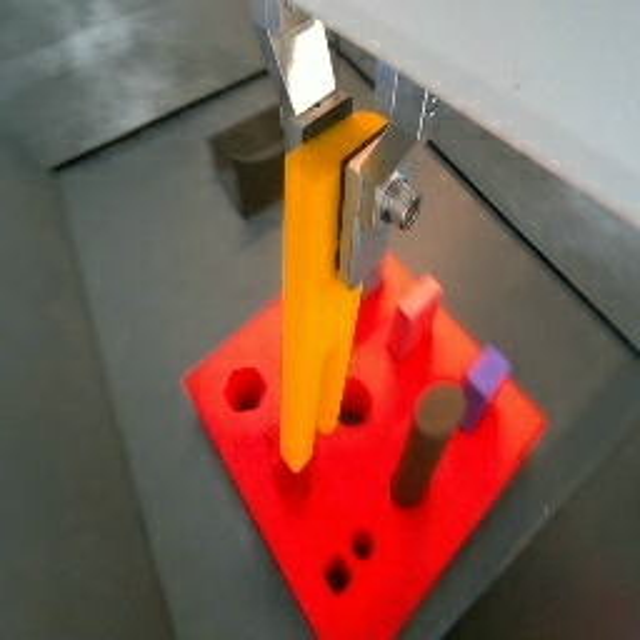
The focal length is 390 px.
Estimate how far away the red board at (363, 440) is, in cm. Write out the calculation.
Actual size ≈ 22.7 cm
Edge pixels: (262, 531), (473, 343)
Apparent size = √((473 − 262)² + (531 − 343)²) = 283 px
Distance from the camera = focal length × actual size / apparent size = 390 × 22.7 / 283 = 31.3 cm
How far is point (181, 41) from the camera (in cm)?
62.0
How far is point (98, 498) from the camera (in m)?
0.332
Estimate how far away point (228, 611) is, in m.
0.320
